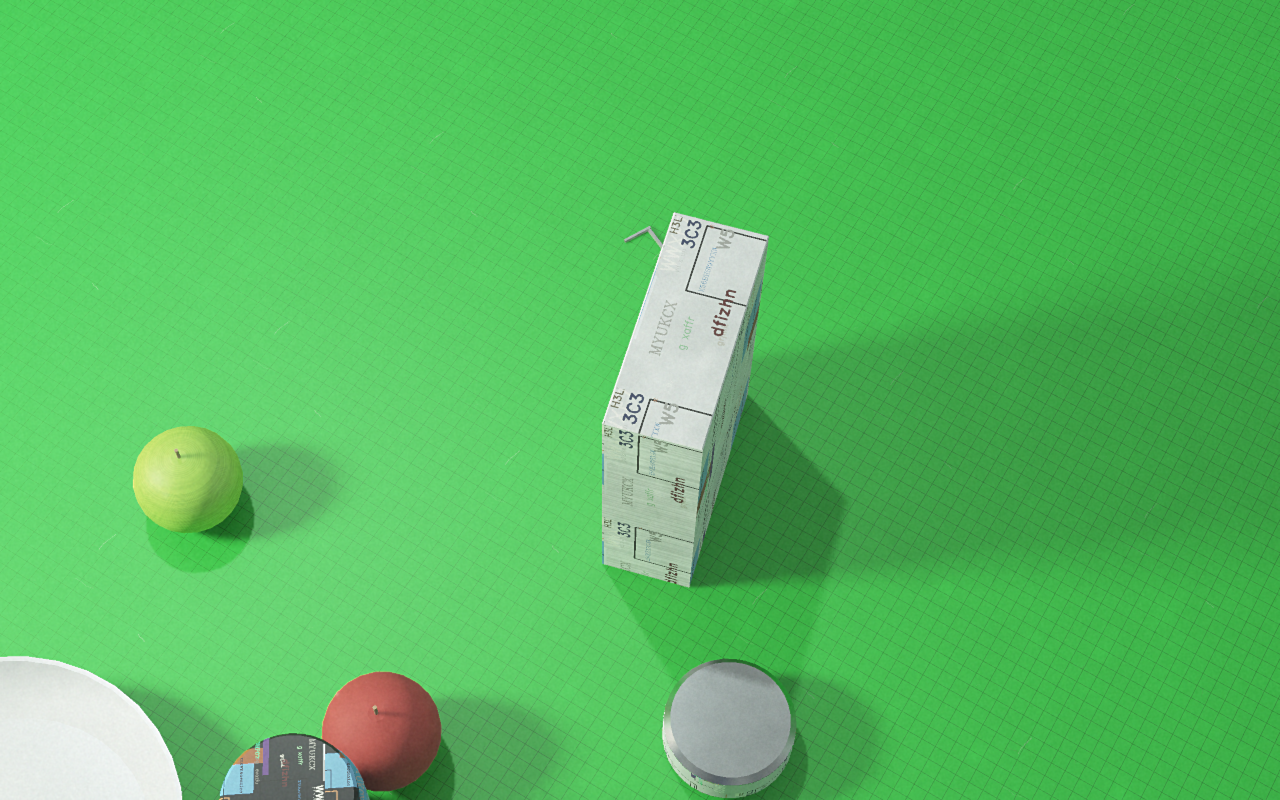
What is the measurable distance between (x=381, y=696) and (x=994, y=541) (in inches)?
17.12

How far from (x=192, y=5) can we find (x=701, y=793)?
75.4 cm

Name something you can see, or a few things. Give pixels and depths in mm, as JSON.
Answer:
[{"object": "can", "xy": [729, 728], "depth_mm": 1253}]

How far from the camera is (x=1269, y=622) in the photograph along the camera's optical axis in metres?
1.331

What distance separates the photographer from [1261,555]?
1355 mm

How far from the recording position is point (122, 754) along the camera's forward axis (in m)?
1.266

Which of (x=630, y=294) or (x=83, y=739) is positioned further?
(x=630, y=294)

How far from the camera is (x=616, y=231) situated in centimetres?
147.3

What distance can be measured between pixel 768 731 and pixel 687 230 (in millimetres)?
322

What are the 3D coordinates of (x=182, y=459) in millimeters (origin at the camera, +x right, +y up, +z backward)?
(-302, -39, -1301)

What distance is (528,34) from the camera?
1560 mm

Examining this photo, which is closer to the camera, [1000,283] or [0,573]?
[0,573]

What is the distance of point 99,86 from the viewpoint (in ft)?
5.014

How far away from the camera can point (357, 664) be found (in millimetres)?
1306

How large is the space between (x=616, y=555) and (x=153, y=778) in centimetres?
33.1

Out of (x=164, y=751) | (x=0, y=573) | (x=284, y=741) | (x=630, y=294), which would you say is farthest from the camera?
(x=630, y=294)

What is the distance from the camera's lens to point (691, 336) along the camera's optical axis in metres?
1.191

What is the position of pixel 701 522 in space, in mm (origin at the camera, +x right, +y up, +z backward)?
(40, -80, -1292)
